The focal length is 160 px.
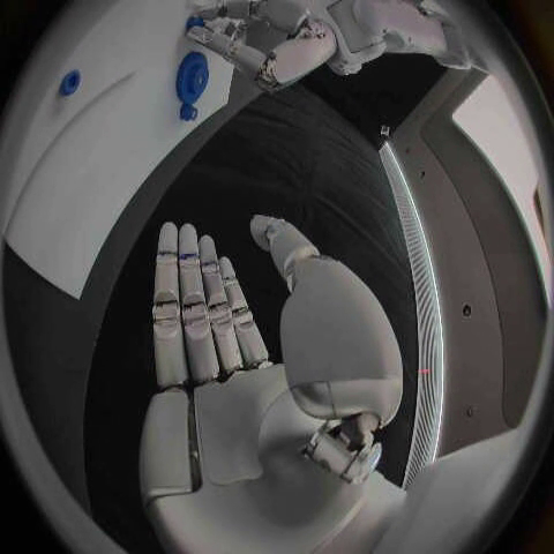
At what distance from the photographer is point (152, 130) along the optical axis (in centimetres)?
11.7

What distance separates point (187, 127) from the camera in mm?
177
